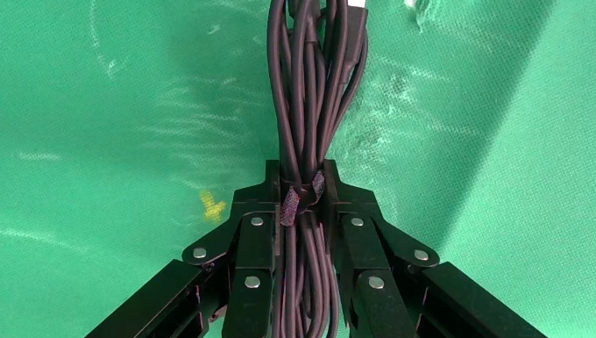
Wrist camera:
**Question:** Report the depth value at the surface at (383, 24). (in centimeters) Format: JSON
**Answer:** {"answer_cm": 15}

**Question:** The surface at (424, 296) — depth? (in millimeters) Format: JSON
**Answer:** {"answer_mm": 104}

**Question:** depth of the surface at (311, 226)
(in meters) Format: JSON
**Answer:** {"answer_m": 0.15}

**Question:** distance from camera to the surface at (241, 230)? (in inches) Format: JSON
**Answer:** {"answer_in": 4}

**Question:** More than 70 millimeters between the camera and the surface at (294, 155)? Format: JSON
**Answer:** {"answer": true}

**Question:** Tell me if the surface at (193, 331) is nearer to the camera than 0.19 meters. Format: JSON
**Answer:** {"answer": true}

